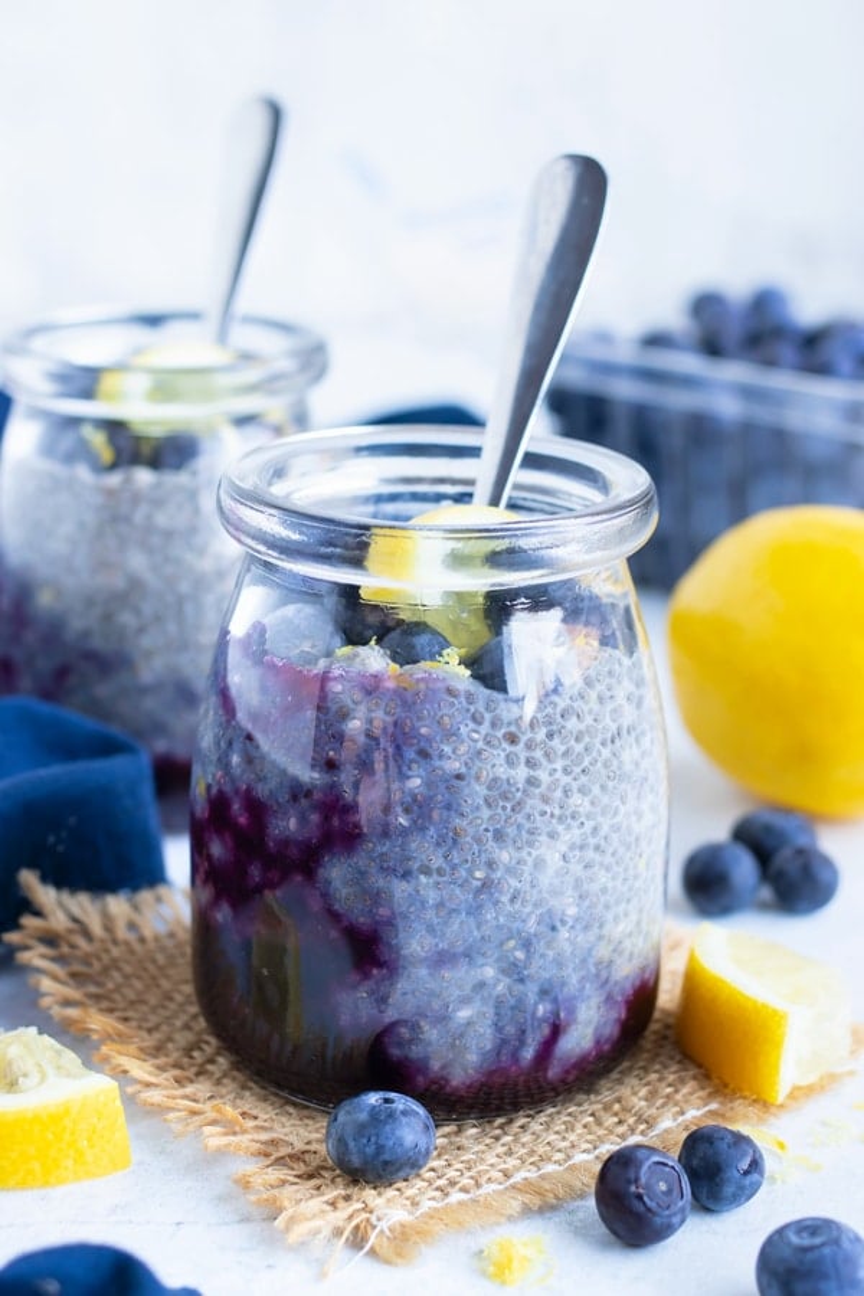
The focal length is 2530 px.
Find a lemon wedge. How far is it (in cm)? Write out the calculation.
Location: (761, 1014)
Endpoints: (686, 966), (843, 1066)
Apparent size = √((843 - 686)² + (1066 - 966)²) = 186 px
Real size ≈ 2.8 cm
Depth = focal length · real size / apparent size = 2530 · 2.8 / 186 = 38.1 cm
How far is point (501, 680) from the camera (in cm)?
35.3
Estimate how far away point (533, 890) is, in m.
0.356
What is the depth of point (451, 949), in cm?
35.4
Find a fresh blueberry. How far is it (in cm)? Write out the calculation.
Location: (379, 1136)
Endpoints: (324, 1136), (434, 1136)
Apparent size = 434 - 324 = 110 px
Real size ≈ 1.5 cm
Depth = focal length · real size / apparent size = 2530 · 1.5 / 110 = 34.5 cm
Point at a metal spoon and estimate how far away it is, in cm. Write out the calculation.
Location: (540, 310)
Endpoints: (488, 503), (581, 157)
Apparent size = √((581 - 488)² + (503 - 157)²) = 358 px
Real size ≈ 5.4 cm
Depth = focal length · real size / apparent size = 2530 · 5.4 / 358 = 38.2 cm
